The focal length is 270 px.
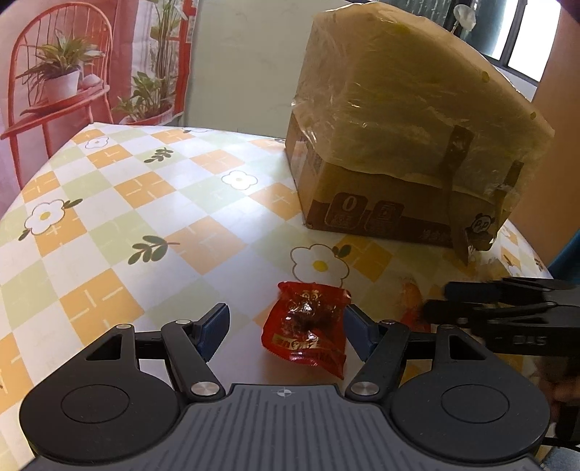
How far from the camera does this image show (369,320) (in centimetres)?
11.2

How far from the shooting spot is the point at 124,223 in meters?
0.224

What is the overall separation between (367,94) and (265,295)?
0.578ft

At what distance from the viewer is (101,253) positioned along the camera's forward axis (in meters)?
0.193

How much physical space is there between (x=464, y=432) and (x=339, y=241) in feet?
0.798

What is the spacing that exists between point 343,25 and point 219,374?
0.957ft

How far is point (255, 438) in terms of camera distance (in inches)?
1.72

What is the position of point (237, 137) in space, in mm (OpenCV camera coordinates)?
(-83, -177, 410)

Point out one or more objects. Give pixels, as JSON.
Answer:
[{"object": "red packet", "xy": [307, 323]}]

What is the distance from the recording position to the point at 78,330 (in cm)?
14.3

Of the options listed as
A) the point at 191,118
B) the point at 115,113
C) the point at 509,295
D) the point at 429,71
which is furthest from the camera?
the point at 191,118

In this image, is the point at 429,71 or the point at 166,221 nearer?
the point at 429,71

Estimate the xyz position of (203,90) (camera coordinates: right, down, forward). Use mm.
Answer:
(-493, -907, 1331)

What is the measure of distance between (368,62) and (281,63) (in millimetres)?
1462

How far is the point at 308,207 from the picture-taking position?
0.870 ft

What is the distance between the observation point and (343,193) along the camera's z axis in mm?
243

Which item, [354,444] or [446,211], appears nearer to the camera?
[354,444]

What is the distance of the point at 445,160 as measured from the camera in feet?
0.702
